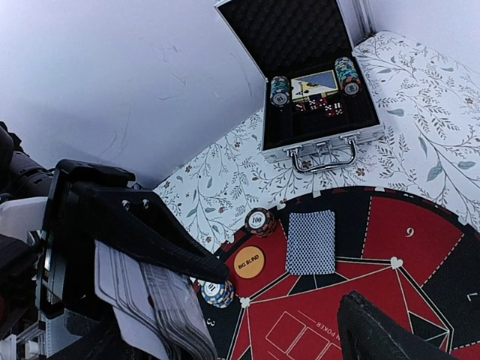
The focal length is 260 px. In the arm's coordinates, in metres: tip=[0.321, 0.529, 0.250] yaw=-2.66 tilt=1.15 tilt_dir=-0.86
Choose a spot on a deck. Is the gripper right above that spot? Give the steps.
Deck: at (154, 304)
Spot straight below the gripper: (334, 326)
Error right in the picture ≈ -0.021 m
Error up in the picture ≈ -0.001 m
Picture right, in the arm's axes = (cos(yaw), sin(yaw)) = (cos(-2.66), sin(-2.66)) = (-0.886, -0.463)
Picture up, in the arm's axes = (-sin(yaw), cos(yaw)) = (0.463, -0.886)
Move = error right * picture right + error up * picture up = -0.021 * (-0.886, -0.463) + (-0.001) * (0.463, -0.886) = (0.018, 0.011) m
Goal = tip + move = (0.321, 0.529) + (0.018, 0.011) = (0.339, 0.540) m
Distance to move = sqrt(0.018^2 + 0.011^2) = 0.021 m
Lined up (within 0.02 m)? 0.021 >= 0.02, so no
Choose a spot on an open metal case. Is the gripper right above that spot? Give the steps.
Open metal case: at (319, 90)
Spot straight below the gripper: (334, 326)
Error right in the picture ≈ 0.065 m (measured parallel to the ground, though from here the point appears left of the landing spot)
Error up in the picture ≈ 0.384 m
Picture right, in the arm's axes = (cos(yaw), sin(yaw)) = (cos(-2.66), sin(-2.66)) = (-0.886, -0.463)
Picture up, in the arm's axes = (-sin(yaw), cos(yaw)) = (0.463, -0.886)
Move = error right * picture right + error up * picture up = 0.065 * (-0.886, -0.463) + 0.384 * (0.463, -0.886) = (0.120, -0.370) m
Goal = tip + move = (0.321, 0.529) + (0.120, -0.370) = (0.441, 0.159) m
Distance to move = sqrt(0.120^2 + (-0.370)^2) = 0.389 m
Lined up (within 0.02 m)? 0.389 >= 0.02, so no
